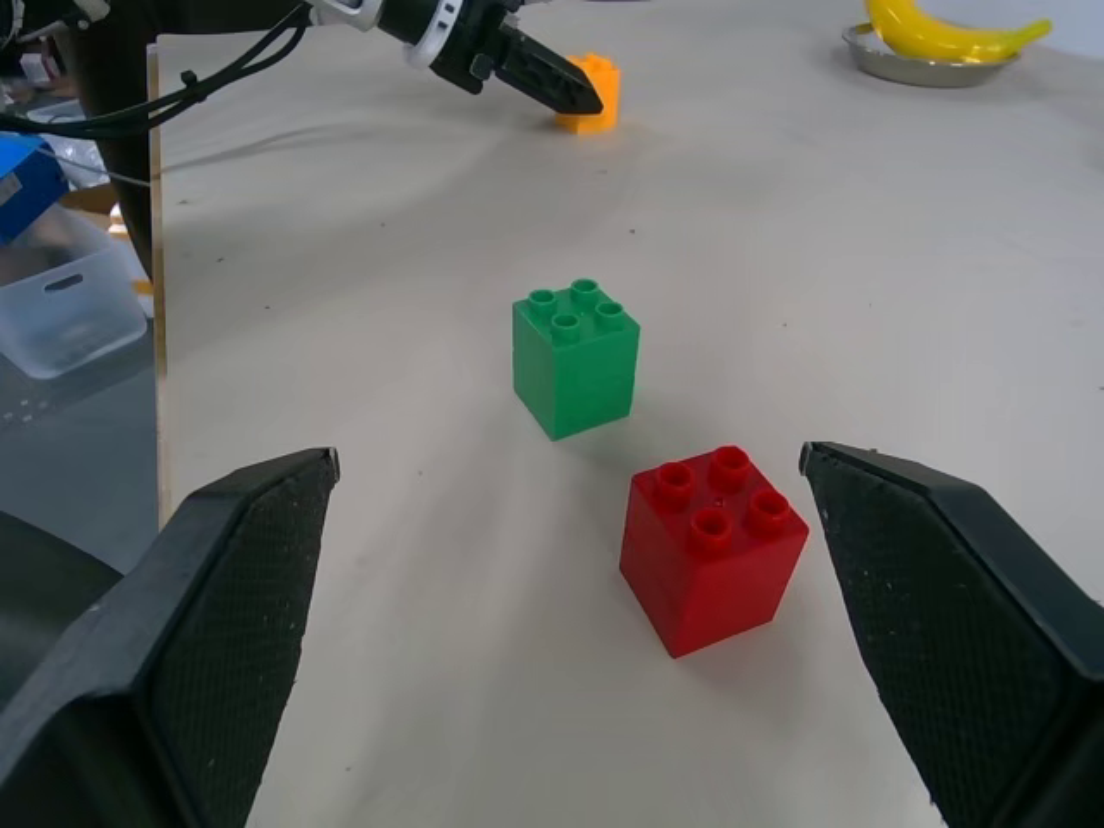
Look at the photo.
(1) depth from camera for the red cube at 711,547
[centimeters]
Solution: Maybe 15 centimeters.
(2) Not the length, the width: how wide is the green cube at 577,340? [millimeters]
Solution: Close to 42 millimeters.
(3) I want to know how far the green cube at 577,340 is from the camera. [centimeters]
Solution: The depth is 21 centimeters.
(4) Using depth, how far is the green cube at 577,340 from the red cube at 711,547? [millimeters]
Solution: My estimate is 84 millimeters.
